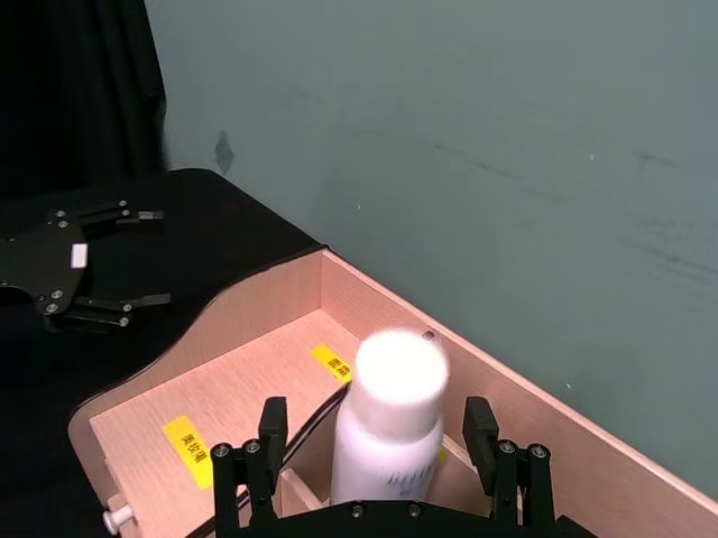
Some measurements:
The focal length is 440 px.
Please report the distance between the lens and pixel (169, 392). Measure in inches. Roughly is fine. 11 in or so.
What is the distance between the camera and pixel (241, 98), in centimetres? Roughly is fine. Roughly 65 cm.
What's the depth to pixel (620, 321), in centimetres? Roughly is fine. Approximately 34 cm.
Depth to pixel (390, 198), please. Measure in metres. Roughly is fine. Approximately 0.49 m.
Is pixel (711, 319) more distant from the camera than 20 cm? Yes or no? yes
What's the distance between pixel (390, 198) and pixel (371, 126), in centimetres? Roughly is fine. It comes to 8 cm.
